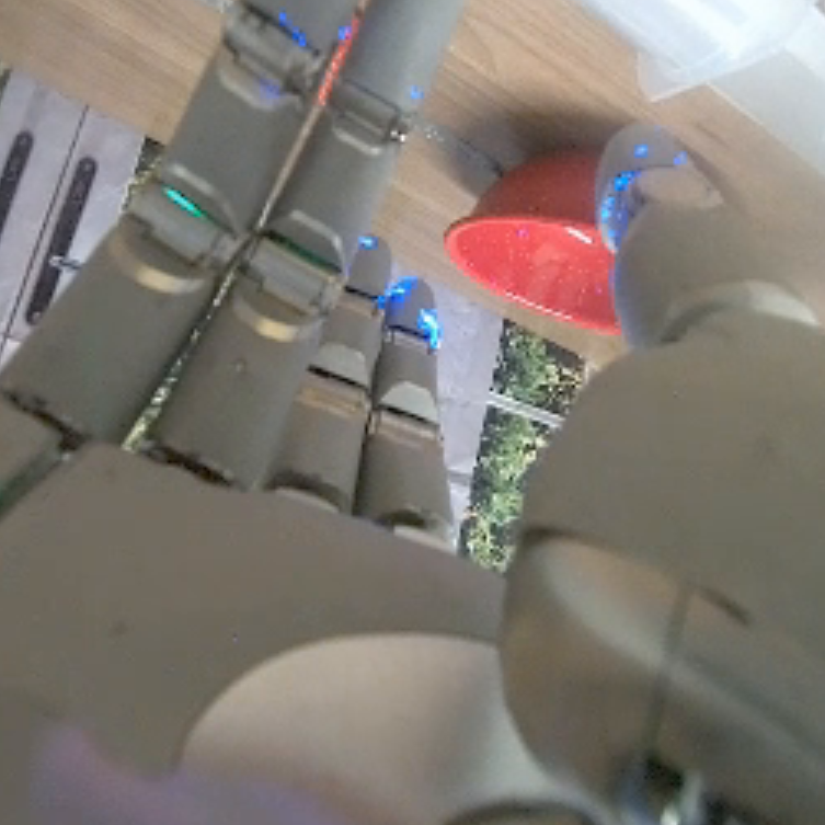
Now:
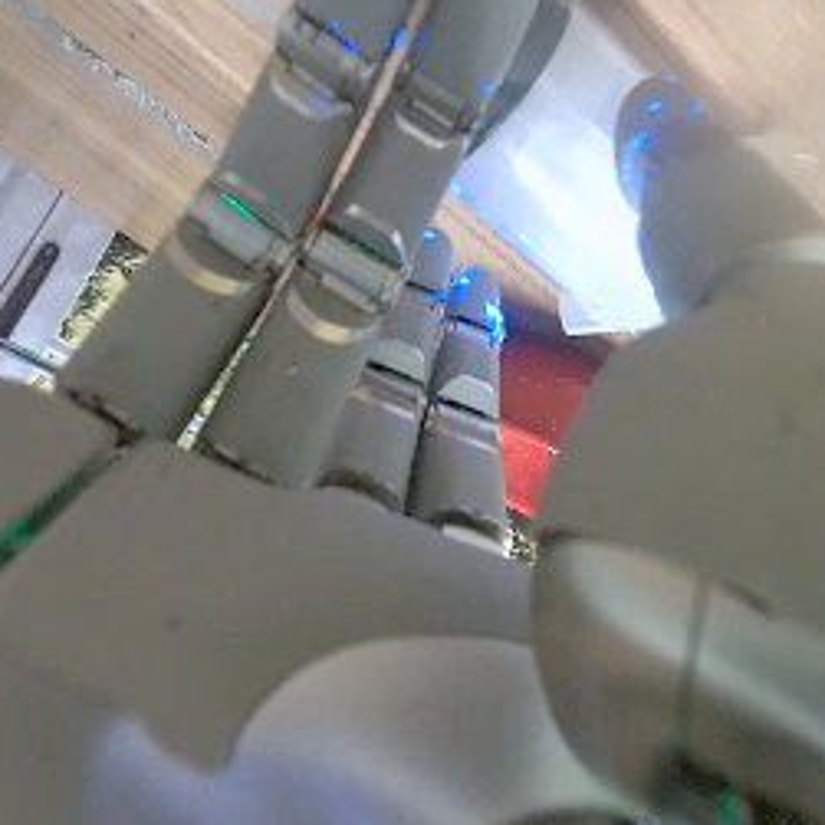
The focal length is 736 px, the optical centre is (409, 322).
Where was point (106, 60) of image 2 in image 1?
out of view
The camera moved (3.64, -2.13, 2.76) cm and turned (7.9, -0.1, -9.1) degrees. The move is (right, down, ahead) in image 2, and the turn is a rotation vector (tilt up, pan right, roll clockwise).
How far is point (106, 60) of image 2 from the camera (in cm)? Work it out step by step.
Same point in image 1: out of view, so can't triangulate
Depth by eye ≈ 32.5 cm
